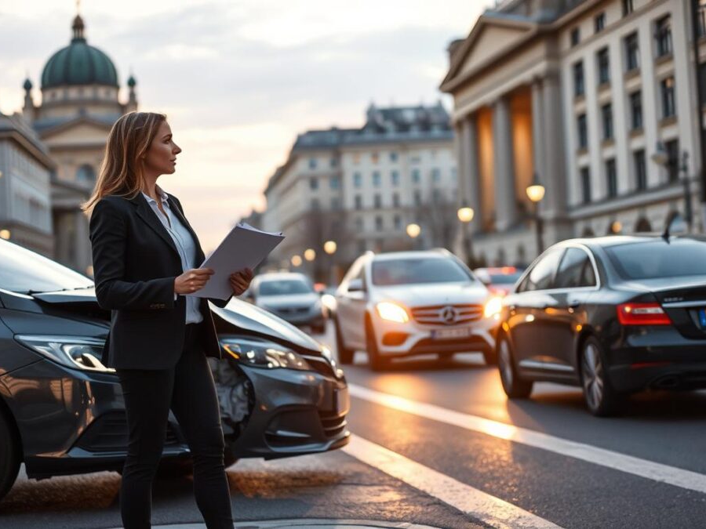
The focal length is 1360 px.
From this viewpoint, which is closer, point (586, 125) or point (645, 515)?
point (645, 515)

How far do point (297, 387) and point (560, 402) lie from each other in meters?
5.63

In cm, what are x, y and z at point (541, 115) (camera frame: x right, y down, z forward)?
(1044, -825, 7529)

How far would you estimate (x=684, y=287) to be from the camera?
33.5ft

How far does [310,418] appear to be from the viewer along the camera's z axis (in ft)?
24.1

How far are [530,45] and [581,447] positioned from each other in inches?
2696

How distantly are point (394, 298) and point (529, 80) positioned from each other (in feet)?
194

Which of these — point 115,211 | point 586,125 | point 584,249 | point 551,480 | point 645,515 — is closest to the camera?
point 115,211

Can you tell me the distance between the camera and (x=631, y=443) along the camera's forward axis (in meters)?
9.01

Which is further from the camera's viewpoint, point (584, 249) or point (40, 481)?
point (584, 249)

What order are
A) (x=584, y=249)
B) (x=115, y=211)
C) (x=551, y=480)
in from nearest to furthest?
(x=115, y=211) → (x=551, y=480) → (x=584, y=249)

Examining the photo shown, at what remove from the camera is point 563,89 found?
72.9m

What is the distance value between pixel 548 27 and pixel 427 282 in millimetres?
55475

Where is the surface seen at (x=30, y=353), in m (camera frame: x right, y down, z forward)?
(-1.58, 0.43, 6.63)

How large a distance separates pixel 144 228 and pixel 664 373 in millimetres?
6277

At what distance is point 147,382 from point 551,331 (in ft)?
24.6

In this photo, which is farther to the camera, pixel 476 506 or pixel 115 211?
pixel 476 506

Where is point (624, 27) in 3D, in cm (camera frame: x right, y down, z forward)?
(1226, -1072, 6155)

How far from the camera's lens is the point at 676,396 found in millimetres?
12387

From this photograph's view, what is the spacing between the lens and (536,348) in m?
12.2

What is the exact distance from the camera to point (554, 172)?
73.7 metres

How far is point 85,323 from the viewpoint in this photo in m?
6.75

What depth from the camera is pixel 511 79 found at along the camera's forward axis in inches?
3126
